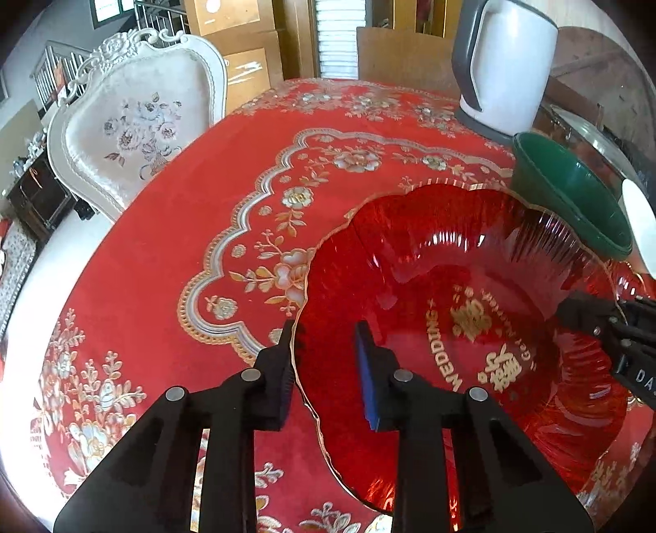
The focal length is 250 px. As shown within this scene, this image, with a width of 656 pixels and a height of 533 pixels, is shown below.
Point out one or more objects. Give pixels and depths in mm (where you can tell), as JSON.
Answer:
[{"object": "red glass plate", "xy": [431, 287]}, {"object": "white electric kettle", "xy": [504, 61]}, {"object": "white ornate chair", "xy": [135, 122], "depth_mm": 390}]

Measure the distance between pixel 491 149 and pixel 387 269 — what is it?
0.287 m

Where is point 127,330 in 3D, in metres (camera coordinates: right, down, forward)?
(-0.153, 0.048, 0.148)

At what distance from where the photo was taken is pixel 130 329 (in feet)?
0.489

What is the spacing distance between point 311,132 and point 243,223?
165mm

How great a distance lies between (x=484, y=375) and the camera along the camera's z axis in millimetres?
113

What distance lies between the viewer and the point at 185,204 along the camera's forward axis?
0.222m

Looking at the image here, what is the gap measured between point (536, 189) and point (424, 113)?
0.840 feet

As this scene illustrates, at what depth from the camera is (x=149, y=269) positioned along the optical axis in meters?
0.180

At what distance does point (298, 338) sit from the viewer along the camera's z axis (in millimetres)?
98

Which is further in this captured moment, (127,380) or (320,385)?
(127,380)

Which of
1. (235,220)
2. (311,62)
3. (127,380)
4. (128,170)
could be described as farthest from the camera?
(311,62)

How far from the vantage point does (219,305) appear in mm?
159

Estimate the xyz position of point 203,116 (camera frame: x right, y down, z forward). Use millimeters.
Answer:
(-310, -388, 507)

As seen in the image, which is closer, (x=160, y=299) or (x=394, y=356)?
(x=394, y=356)

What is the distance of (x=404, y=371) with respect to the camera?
0.077m

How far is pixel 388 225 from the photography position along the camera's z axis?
0.138 meters

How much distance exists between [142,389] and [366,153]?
29.5 cm
